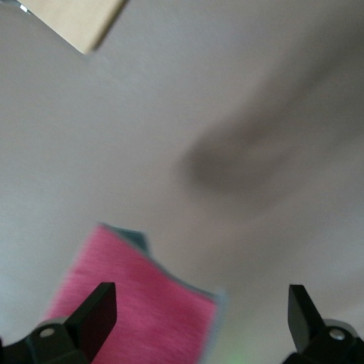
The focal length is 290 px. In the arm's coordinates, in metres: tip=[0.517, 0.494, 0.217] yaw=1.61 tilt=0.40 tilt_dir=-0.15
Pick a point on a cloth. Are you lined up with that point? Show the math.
Cloth: pixel (132, 299)
Where the gripper would land: (227, 145)
Offset right in the picture ~ -0.041 m
Offset up in the picture ~ -0.006 m
Picture right, in the arm's axes = (cos(yaw), sin(yaw)) = (cos(1.61), sin(1.61)) = (-0.039, 0.999)
Picture up, in the arm's axes = (-sin(yaw), cos(yaw)) = (-0.999, -0.039)
Move = offset right * picture right + offset up * picture up = -0.041 * (-0.039, 0.999) + (-0.006) * (-0.999, -0.039) = (0.008, -0.041) m
New position = tip + move = (0.517, 0.494) + (0.008, -0.041) = (0.525, 0.453) m
Length of the move = sqrt(0.008**2 + (-0.041)**2) = 0.042 m
Lined up (within 0.02 m)? 0.042 >= 0.02, so no
